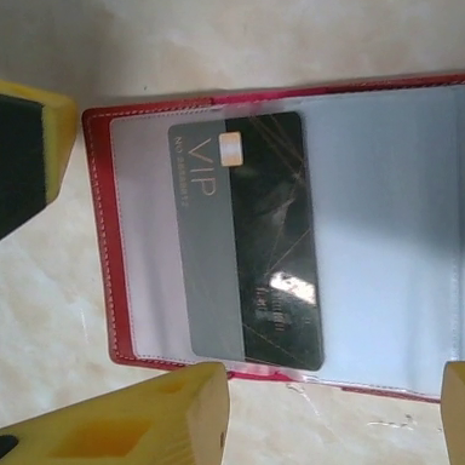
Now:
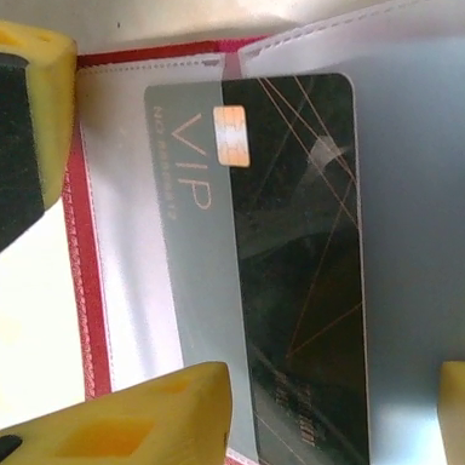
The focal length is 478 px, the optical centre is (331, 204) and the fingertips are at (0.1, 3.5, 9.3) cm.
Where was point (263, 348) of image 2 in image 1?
[249, 275]
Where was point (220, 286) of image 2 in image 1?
[217, 244]
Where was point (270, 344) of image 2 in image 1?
[254, 271]
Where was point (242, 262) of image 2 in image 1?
[236, 223]
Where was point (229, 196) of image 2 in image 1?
[228, 185]
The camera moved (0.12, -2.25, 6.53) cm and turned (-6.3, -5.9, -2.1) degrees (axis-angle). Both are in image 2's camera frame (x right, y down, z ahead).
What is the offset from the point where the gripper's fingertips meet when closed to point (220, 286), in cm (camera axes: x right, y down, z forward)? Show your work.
In image 1: (217, 244)
Lens distortion: small
Corrected for the turn = (217, 244) rotated by (6.3, 5.9, 2.1) degrees = (268, 188)
Disparity in y = 188 - 286 = -98 px
Pixels from centre = 188 - 204 = -16 px
Depth = (focal length × move down - pixels from centre × move ahead) / disparity = (478 × (-2.25) - (-16) × 6.53) / (-98) = (-1075.5 - (-104.48)) / (-98) = -971.02 / (-98) = 9.9 cm
Right of the camera = (x - centre x) × depth / focal length = (220 - 331) × 9.9 / 478 = -2.3 cm
Down from the camera = (y - centre y) × depth / focal length = (286 - 204) × 9.9 / 478 = 1.7 cm
Offset = (right, down, depth) - fingertips = (-2.3, 1.7, 9.9) - (0.1, 3.5, 9.3) = (-2.4, -1.8, 0.6) cm
Between the fingers? maybe
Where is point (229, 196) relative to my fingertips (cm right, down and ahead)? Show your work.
In image 1: (228, 185)
Lens distortion: small
Corrected for the turn = (228, 185) rotated by (6.3, 5.9, 2.1) degrees = (279, 130)
Disparity in y = 130 - 196 = -66 px
Pixels from centre = 130 - 204 = -74 px
Depth = (focal length × move down - pixels from centre × move ahead) / disparity = (478 × (-2.25) - (-74) × 6.53) / (-66) = (-1075.5 - (-483.22)) / (-66) = -592.28 / (-66) = 9.0 cm
Right of the camera = (x - centre x) × depth / focal length = (229 - 331) × 9.0 / 478 = -1.9 cm
Down from the camera = (y - centre y) × depth / focal length = (196 - 204) × 9.0 / 478 = -0.2 cm
Offset = (right, down, depth) - fingertips = (-1.9, -0.2, 9.0) - (0.1, 3.5, 9.3) = (-2.0, -3.7, -0.3) cm
Between the fingers? no
